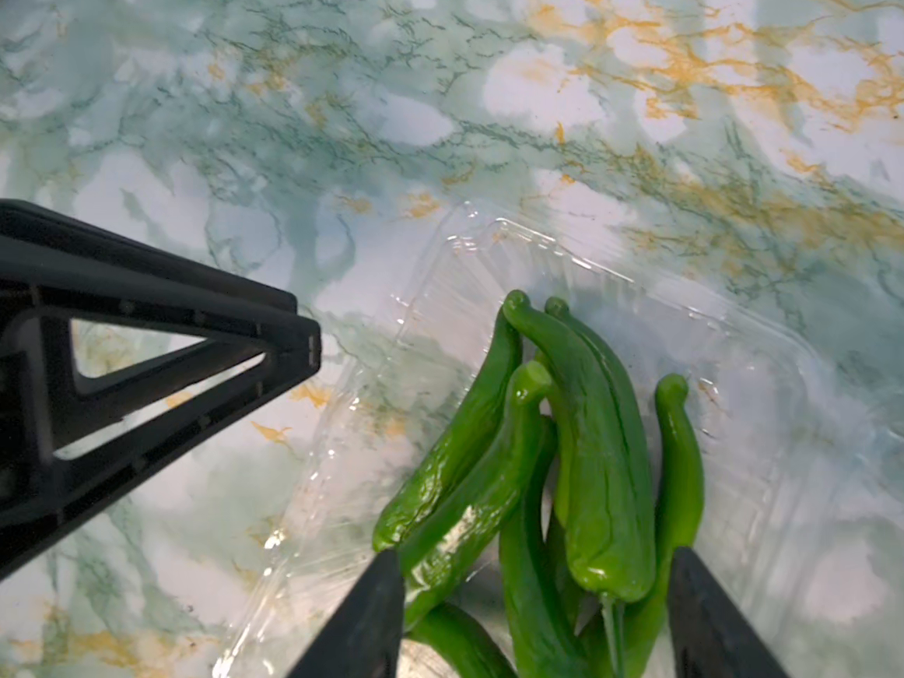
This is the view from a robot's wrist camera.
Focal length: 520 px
Report the distance the curved pepper located at 468,434 lies ahead of the fingertips along the gripper's heading. Give it in m. Tell me briefly.
Answer: 0.084m in the pointing direction.
